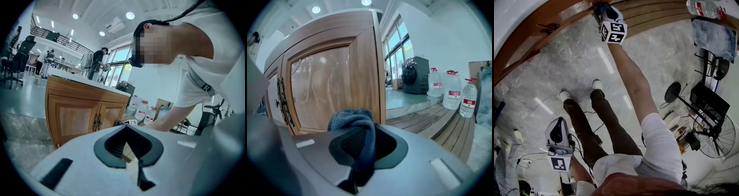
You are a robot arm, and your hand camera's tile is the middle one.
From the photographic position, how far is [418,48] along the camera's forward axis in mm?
1387

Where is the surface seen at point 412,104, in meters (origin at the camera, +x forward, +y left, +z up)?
(0.624, -0.505, -0.083)

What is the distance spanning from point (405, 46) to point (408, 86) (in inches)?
106.11

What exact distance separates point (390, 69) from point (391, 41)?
223.7cm

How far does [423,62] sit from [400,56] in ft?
8.31

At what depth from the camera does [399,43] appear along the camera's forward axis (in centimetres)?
251.9

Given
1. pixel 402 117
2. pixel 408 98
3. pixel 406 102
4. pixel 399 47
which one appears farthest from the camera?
pixel 399 47

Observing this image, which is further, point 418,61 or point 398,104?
point 418,61

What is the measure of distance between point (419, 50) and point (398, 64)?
6.426 ft

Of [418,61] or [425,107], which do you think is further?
[418,61]

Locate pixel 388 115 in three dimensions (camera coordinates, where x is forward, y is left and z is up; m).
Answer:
(0.593, -0.192, -0.175)

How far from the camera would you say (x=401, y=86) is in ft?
7.92

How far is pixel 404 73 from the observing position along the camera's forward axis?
1423mm

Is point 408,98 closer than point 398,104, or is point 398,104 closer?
point 398,104

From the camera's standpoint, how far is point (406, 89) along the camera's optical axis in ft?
4.86

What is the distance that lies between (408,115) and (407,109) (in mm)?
64

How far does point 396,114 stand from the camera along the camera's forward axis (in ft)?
1.98

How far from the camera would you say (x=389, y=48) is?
384.2cm

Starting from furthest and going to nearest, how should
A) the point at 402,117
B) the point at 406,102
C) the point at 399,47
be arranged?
the point at 399,47 → the point at 406,102 → the point at 402,117

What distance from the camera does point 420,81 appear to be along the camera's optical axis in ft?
3.53

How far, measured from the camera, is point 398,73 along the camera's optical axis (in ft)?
11.41

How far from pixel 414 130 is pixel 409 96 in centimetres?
89.9

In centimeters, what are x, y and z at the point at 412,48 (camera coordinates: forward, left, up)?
(194.4, -197.4, 229.0)
